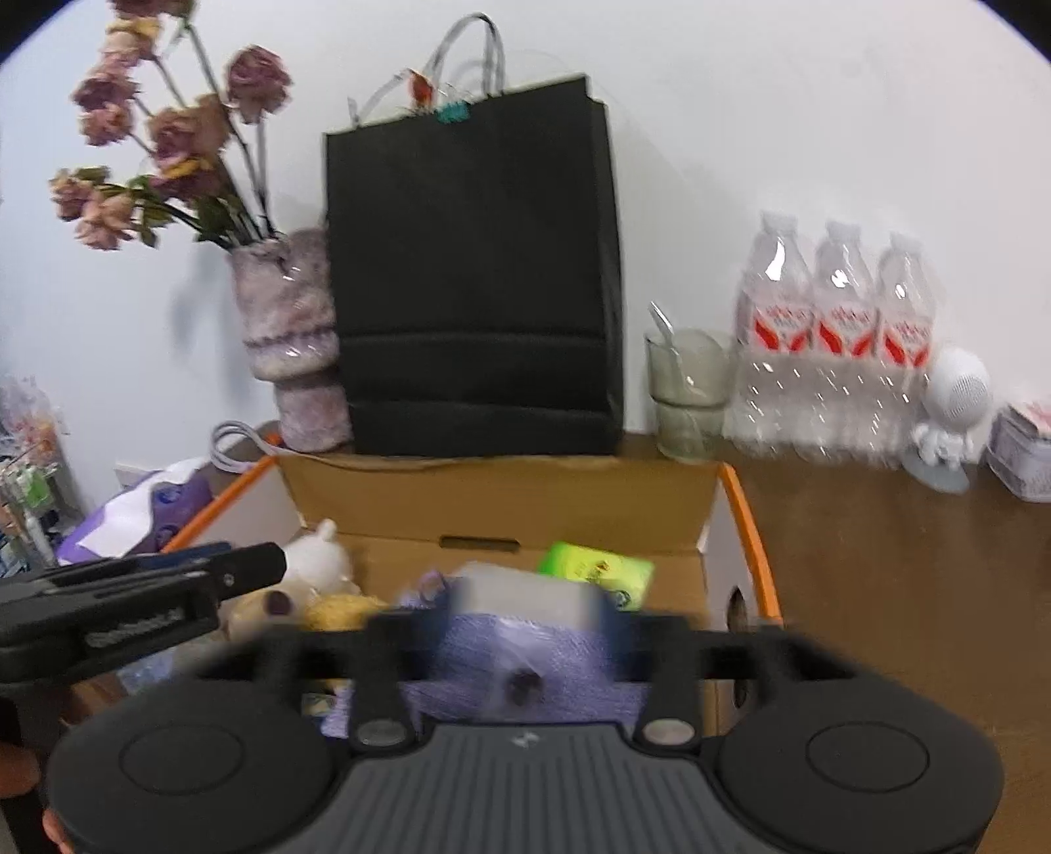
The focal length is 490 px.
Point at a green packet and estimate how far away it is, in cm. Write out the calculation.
Pixel: (594, 568)
Endpoints: (545, 554), (648, 589)
Apparent size = sqrt((648 - 545)**2 + (589 - 554)**2) = 109 px
Real size ~ 6.7 cm
Depth = focal length * real size / apparent size = 490 * 6.7 / 109 = 30.1 cm
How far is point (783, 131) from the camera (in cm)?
31.5
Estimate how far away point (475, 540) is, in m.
0.347
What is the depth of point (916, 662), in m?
0.206
